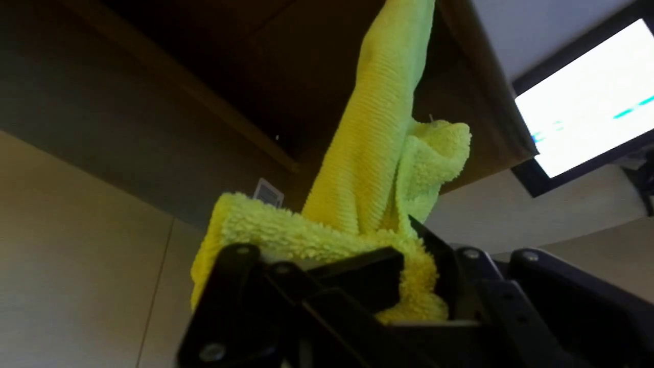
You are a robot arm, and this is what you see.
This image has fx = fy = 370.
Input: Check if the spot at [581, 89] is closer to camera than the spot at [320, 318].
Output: No.
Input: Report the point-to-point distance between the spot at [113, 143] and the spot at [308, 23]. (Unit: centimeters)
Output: 29.5
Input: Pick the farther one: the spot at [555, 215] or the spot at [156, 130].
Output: spot at [555, 215]
